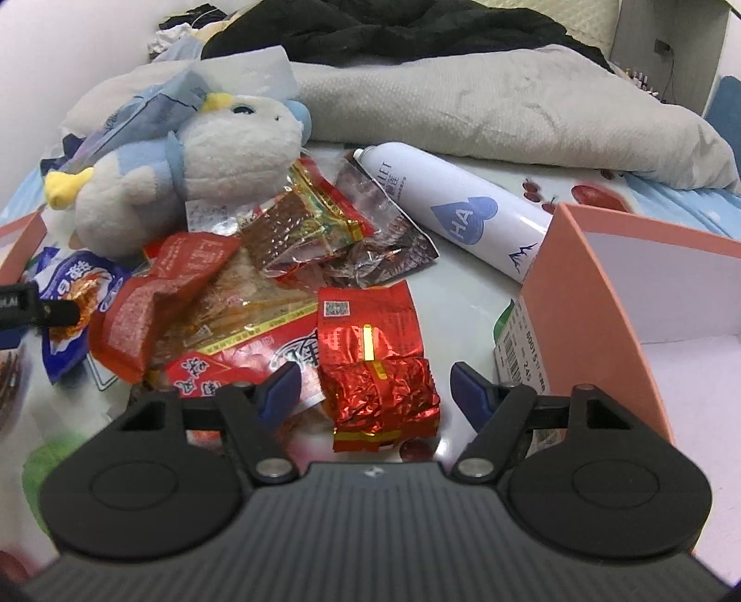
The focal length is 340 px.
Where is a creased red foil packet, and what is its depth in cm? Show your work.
Position in the image: (374, 371)
Opposite edges: (319, 375), (422, 355)
Size in the image = √((422 − 319)² + (375 − 355)²) = 105 px
Physical size ≈ 5.4 cm
Depth = focal length × physical size / size in the image = 340 × 5.4 / 105 = 17.5 cm
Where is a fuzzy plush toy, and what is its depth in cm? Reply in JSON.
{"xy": [235, 151], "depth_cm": 23.8}
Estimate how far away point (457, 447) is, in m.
0.18
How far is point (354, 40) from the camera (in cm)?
40.1
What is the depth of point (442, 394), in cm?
19.9
